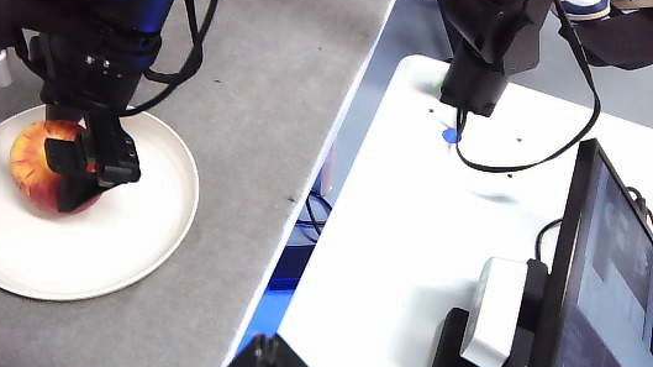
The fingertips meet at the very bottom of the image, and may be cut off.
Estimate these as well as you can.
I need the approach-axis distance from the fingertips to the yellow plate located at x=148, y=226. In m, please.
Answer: About 0.335 meters along the axis.
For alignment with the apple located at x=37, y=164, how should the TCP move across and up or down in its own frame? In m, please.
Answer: The in-plane displacement from the gripper axis to the apple located at x=37, y=164 amounts to 0.180 meters left and 0.028 meters down.
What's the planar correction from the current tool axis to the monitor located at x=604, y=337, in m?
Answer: Move the gripper 0.217 meters right and 0.115 meters down.
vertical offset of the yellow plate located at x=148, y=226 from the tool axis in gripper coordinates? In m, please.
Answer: Go 0.085 meters down.
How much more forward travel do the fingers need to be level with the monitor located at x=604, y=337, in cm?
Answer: I'd say 20.3 centimeters.
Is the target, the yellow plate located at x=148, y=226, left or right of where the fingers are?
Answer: For the yellow plate located at x=148, y=226, it's left.
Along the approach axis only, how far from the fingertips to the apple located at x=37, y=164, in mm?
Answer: 319 millimeters or so.
